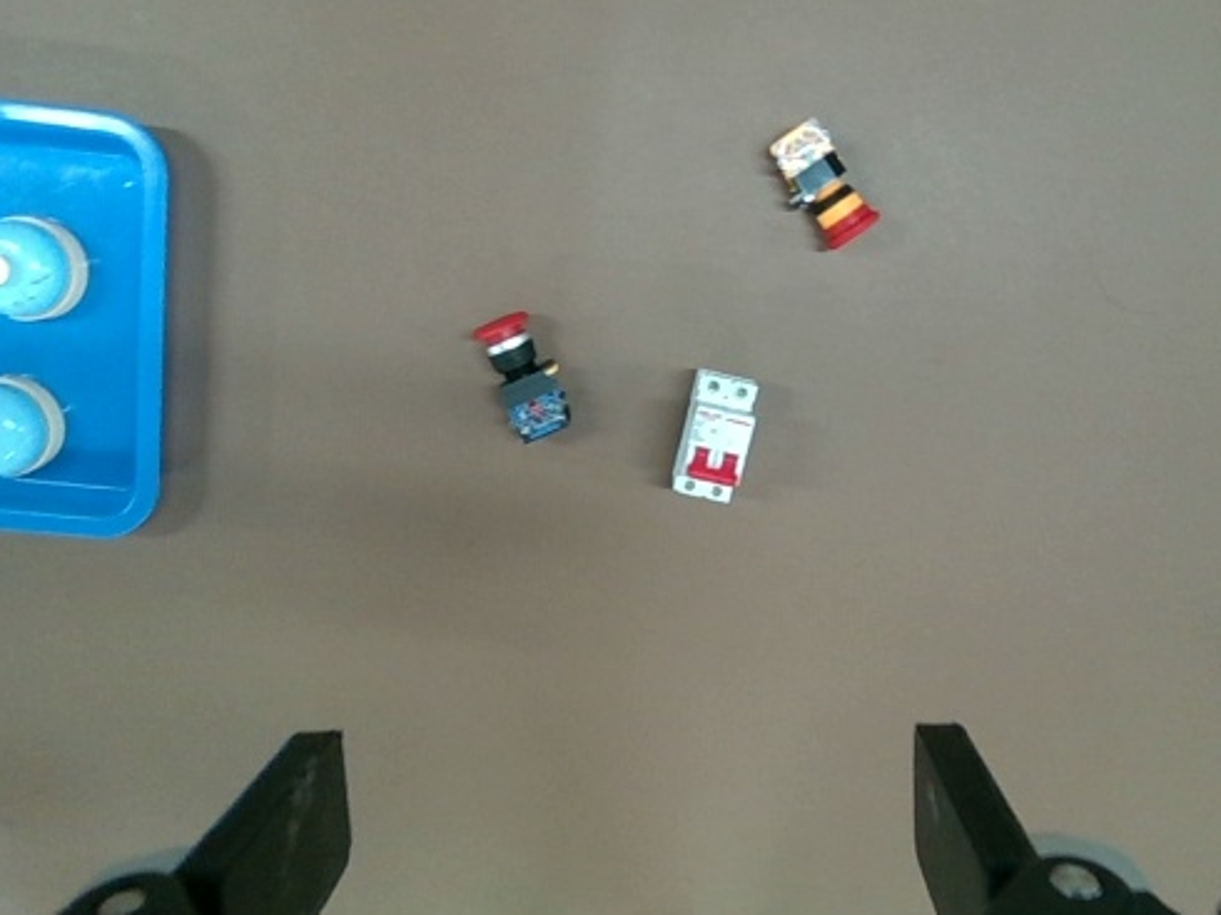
[request] What's the biggest dimension of the white breaker located at column 718, row 432? Use millimetres. Leave out the unit.
[reply] 75
[request] What width must the gripper clear to close on the white breaker located at column 718, row 432? Use millimetres. Leave out the unit.
[reply] 40
